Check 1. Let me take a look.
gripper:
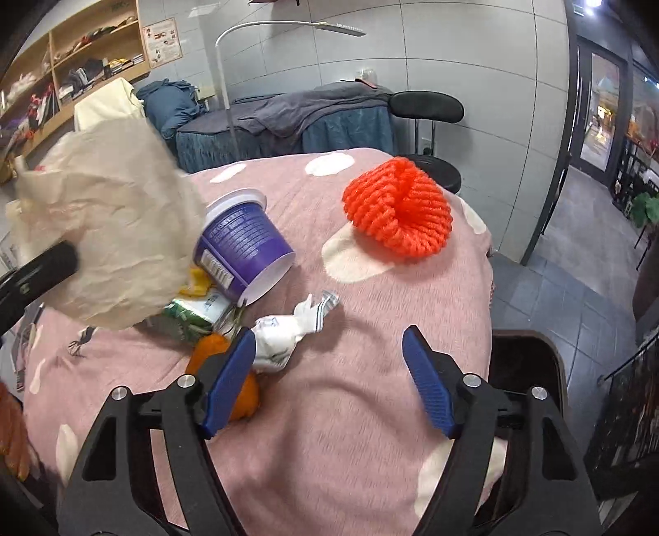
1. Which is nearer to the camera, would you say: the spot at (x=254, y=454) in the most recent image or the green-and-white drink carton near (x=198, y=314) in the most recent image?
spot at (x=254, y=454) in the most recent image
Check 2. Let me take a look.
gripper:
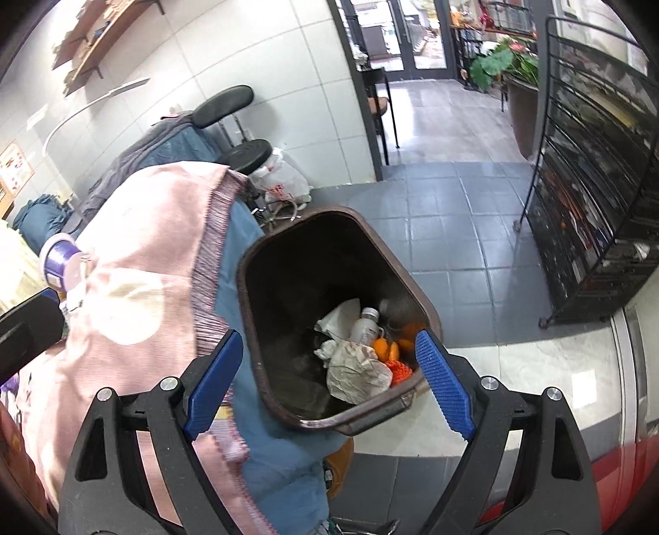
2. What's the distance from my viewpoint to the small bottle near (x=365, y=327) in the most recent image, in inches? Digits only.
20.3
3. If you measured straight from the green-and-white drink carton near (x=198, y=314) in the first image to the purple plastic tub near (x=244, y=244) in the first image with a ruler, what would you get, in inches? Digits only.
2.6
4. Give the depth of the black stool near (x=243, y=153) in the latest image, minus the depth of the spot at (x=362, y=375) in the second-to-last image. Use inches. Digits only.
31.2
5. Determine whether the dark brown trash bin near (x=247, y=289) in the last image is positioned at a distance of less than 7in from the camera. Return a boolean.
false
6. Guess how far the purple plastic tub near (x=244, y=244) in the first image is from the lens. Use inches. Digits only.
6.7
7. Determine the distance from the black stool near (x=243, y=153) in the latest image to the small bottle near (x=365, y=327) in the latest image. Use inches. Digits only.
33.0
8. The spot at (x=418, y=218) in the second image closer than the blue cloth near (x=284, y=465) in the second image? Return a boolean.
false
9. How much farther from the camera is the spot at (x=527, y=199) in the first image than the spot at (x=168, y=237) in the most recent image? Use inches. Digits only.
24.2
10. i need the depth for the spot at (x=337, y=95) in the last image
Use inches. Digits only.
36.3
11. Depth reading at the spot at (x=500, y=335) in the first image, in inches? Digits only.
11.8
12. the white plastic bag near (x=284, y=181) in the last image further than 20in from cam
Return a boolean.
true
